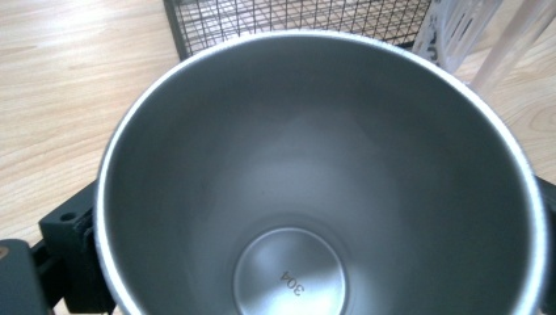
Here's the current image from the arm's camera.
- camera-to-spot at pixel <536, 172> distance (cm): 21.3
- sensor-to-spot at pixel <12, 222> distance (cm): 18.8
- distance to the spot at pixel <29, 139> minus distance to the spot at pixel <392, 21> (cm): -10.2
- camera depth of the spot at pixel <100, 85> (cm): 26.7
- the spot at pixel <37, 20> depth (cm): 33.3
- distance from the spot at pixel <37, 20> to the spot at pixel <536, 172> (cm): 52.3
